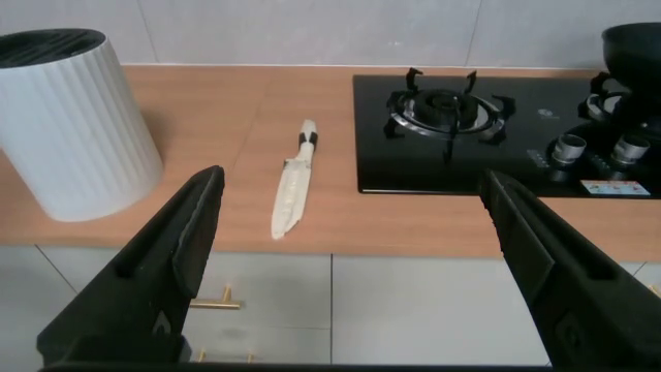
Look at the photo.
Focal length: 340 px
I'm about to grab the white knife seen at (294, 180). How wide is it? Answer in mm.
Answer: 39 millimeters or so.
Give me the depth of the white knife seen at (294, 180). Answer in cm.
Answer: Depth: 47.2 centimeters.
